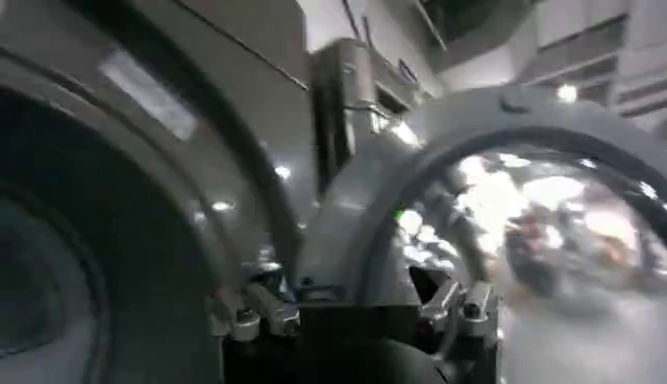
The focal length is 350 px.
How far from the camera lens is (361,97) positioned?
0.591 m

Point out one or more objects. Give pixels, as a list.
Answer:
- door (521, 209)

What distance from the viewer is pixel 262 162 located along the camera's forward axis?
362mm

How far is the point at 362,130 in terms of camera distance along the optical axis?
579 millimetres

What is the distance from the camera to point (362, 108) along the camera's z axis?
58.9 cm
